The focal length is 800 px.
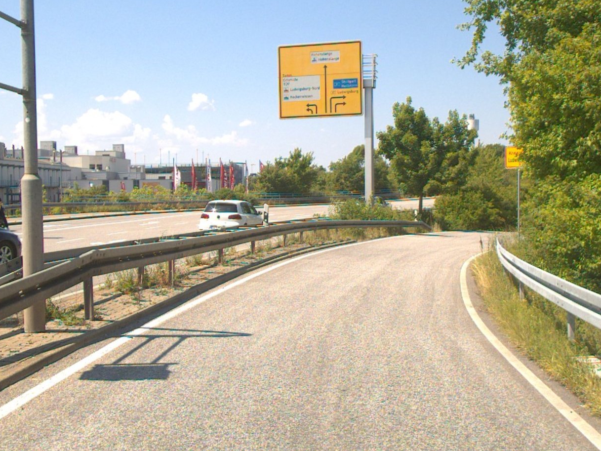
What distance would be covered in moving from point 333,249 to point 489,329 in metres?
16.0

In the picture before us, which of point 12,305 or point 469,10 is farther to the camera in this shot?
point 469,10

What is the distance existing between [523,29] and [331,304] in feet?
18.3

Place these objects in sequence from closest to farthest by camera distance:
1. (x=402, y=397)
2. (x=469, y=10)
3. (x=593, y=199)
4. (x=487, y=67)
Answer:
(x=402, y=397), (x=593, y=199), (x=469, y=10), (x=487, y=67)

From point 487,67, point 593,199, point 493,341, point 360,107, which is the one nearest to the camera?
point 493,341

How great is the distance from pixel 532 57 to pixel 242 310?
6033 mm

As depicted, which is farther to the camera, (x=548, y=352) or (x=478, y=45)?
(x=478, y=45)

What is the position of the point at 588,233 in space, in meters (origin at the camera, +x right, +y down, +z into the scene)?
(3.73, 0.10, 10.48)

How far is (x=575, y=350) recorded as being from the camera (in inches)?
302

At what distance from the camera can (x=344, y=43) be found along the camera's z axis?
3903 centimetres

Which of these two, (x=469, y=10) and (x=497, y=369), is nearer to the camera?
(x=497, y=369)

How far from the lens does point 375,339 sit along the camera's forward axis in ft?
31.1

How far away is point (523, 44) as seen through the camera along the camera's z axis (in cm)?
1420

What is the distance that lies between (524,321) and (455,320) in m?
1.75

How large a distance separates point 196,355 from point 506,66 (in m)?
8.06

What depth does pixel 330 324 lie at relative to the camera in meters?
10.4

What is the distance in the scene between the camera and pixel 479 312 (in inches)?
479

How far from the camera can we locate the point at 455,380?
7.25m

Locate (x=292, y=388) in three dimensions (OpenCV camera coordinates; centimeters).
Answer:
(-7, 131, 677)

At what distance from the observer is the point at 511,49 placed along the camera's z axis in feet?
44.4

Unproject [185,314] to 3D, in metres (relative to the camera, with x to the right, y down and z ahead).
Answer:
(-1.57, 1.15, 10.85)

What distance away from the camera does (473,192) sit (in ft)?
201

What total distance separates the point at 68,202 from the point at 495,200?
33792 mm
